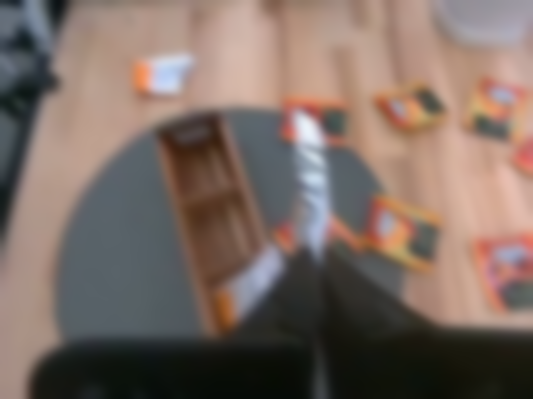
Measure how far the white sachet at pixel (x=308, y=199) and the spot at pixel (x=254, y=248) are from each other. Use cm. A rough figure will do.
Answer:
27 centimetres
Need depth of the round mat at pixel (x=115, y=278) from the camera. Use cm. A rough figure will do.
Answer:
39 centimetres
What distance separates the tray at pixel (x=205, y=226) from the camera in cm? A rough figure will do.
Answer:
39 centimetres
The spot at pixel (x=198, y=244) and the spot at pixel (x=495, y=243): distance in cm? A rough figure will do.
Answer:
31 centimetres
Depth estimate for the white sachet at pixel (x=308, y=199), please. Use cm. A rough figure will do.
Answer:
11 centimetres
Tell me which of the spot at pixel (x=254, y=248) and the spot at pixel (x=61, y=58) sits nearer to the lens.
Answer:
the spot at pixel (x=254, y=248)
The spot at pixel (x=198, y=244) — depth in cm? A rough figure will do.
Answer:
38 centimetres
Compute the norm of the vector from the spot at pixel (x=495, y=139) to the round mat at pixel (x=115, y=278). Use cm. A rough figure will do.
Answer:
46 centimetres
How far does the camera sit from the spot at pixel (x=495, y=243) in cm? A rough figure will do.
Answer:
36 centimetres
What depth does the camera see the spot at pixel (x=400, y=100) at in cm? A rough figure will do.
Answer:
44 centimetres
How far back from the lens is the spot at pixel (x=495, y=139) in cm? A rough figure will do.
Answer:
42 centimetres
